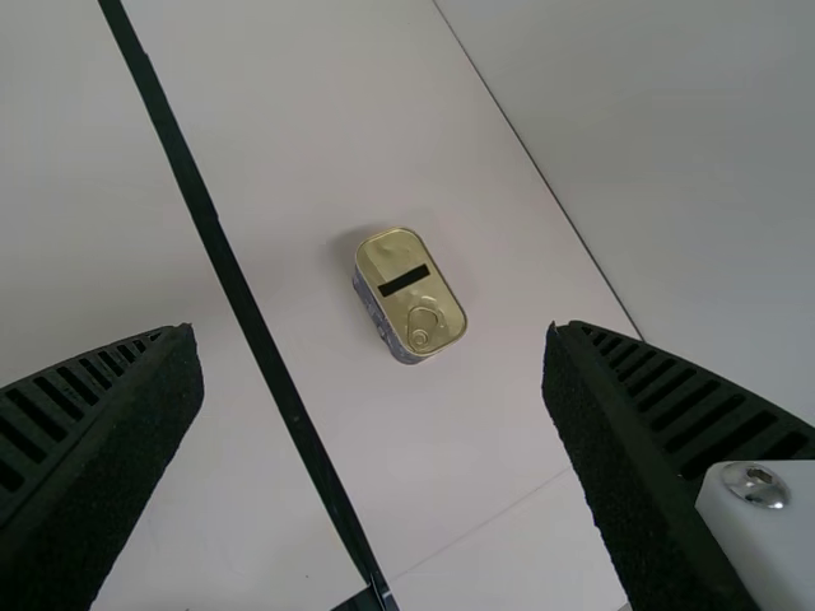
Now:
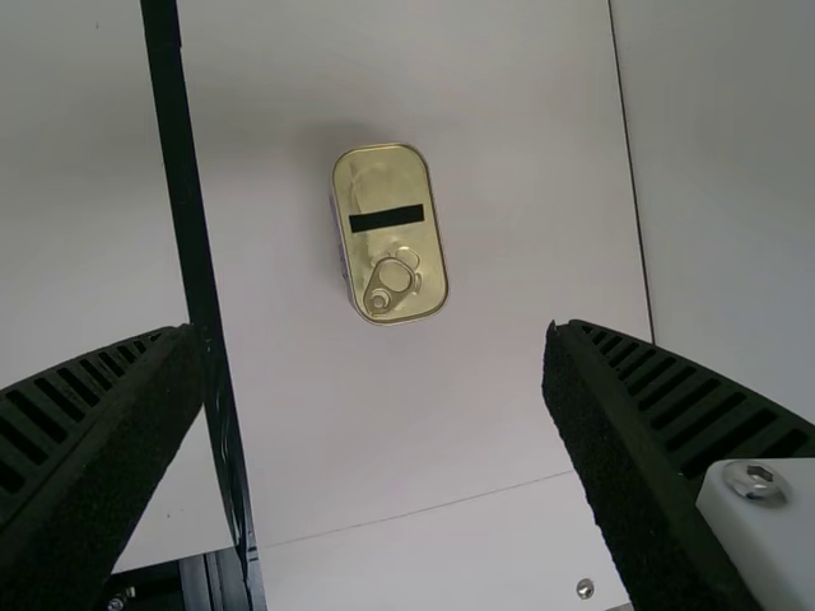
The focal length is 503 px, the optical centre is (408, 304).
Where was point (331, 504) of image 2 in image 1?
[434, 525]
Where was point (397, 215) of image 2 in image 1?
[411, 276]
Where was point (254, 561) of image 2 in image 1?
[387, 596]
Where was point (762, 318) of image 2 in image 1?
[692, 263]
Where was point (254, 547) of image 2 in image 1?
[384, 583]
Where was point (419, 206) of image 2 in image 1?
[424, 266]
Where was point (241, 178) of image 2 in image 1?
[286, 292]
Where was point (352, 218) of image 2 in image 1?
[380, 287]
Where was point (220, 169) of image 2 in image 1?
[269, 290]
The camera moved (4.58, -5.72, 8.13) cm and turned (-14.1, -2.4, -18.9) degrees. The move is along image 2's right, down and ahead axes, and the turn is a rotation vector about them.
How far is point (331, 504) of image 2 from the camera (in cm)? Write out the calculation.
Match in image 1: (434, 525)
Lens distortion: small
With the camera's turn undone = (434, 525) rotated by (14.1, 2.4, 18.9) degrees = (404, 391)
Disparity in y = 391 − 504 = -113 px
Pixels from centre = 391 − 304 = 87 px
Depth = (focal length × move down − pixels from centre × move ahead) ÷ disparity = (503 × (-5.72) − 87 × 8.13) ÷ (-113) = (-2877.16 − 707.31) ÷ (-113) = -3584.47 ÷ (-113) = 31.7 cm
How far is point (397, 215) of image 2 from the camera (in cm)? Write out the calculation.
Match in image 1: (411, 276)
Lens distortion: small
With the camera's turn undone = (411, 276) rotated by (14.1, 2.4, 18.9) degrees = (463, 156)
Disparity in x = 463 − 397 = 66 px
Pixels from centre = 463 − 408 = 55 px
Depth = (focal length × move right − pixels from centre × move ahead) ÷ disparity = (503 × 4.58 − 55 × 8.13) ÷ 66 = (2303.74 − 447.15) ÷ 66 = 1856.59 ÷ 66 = 28.1 cm
